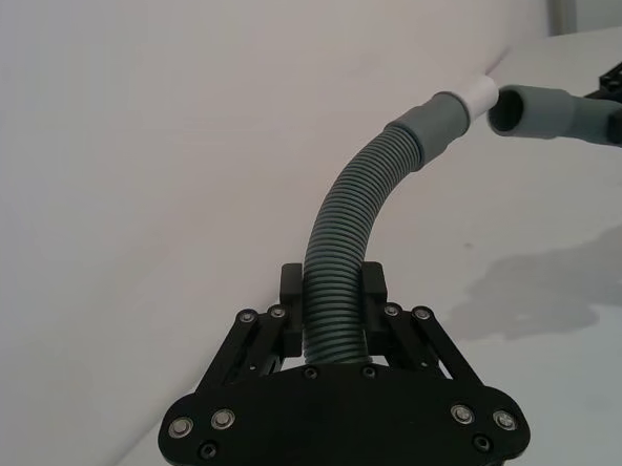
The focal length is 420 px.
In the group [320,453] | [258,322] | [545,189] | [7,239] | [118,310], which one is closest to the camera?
[320,453]

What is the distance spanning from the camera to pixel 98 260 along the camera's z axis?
318 mm

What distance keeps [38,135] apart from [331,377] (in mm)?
276

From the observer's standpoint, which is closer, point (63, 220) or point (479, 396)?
point (479, 396)

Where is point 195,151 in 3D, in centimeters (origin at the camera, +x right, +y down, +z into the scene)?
(-10.0, -7.1, 36.1)

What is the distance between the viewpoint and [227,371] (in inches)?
4.54

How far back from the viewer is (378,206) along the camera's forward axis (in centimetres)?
16.9

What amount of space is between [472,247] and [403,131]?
11.79 inches

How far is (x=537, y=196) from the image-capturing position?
1.523ft

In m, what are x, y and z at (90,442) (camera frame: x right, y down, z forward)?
(-0.181, 0.173, 0.341)

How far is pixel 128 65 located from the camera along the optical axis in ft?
1.021

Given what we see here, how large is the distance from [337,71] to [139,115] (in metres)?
0.240

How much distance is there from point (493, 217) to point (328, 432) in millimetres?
428

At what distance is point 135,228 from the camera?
0.335 metres

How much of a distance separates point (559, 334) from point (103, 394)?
37.5cm

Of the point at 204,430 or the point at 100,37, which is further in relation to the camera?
the point at 100,37

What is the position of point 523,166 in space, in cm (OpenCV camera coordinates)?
(26.9, -8.4, 51.6)

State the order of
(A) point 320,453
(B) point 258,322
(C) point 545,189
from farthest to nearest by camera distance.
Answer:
(C) point 545,189 → (B) point 258,322 → (A) point 320,453

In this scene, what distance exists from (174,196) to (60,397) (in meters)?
0.178

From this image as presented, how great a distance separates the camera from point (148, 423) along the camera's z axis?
0.380m

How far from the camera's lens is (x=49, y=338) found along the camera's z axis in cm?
30.2

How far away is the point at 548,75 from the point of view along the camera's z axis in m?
0.636
